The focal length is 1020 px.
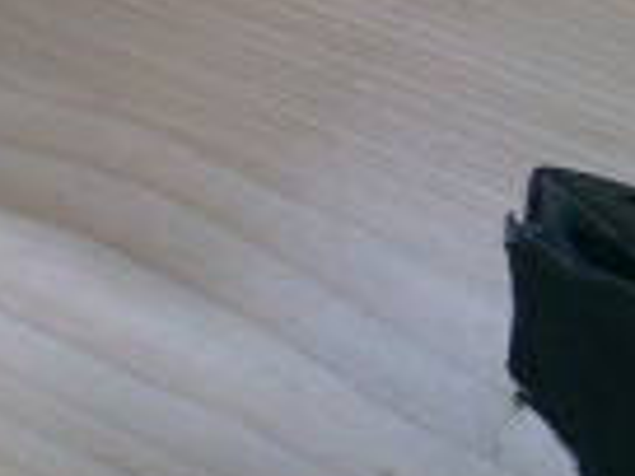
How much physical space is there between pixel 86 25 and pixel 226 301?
69 mm

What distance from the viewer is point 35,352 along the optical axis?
6.54 inches

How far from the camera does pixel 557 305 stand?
0.320 ft

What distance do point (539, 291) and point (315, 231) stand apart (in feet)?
0.272

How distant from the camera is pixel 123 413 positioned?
162 mm

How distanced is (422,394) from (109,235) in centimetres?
5.9

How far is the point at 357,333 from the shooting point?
0.172m

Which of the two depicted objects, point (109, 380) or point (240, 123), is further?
point (240, 123)

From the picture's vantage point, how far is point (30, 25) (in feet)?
0.658

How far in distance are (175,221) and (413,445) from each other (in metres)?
0.055

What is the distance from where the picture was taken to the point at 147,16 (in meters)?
0.203

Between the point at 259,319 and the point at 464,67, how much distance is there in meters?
0.067

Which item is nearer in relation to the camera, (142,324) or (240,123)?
(142,324)

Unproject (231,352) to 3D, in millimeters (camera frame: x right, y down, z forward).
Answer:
(-15, 19, 169)

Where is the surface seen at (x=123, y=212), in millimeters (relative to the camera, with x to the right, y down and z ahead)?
(-35, -5, 180)

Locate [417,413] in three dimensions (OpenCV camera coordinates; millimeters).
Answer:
(15, 27, 166)

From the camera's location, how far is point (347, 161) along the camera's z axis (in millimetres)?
188

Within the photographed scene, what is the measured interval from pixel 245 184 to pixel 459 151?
40 mm

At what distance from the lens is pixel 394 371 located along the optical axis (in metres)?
0.169

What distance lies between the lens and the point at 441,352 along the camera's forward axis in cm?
17.1
